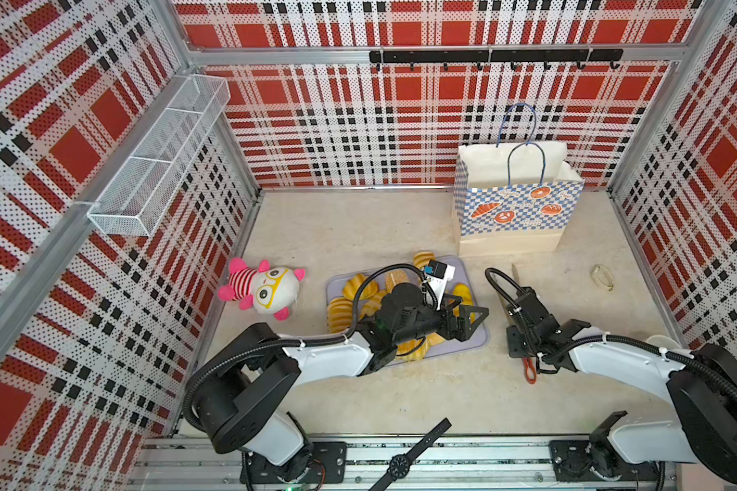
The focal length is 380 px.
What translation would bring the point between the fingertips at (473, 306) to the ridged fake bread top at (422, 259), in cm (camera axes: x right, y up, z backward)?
-10.6, 8.1, -20.1
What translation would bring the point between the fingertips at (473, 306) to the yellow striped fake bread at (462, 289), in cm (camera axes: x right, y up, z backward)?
-0.8, 1.0, -14.4
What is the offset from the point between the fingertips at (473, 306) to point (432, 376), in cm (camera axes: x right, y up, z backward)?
-8.6, -17.0, -5.1
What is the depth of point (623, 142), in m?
1.139
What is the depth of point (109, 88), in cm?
70.1
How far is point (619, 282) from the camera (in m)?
1.016
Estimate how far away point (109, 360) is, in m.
0.695
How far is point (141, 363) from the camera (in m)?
0.772
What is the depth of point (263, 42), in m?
0.900
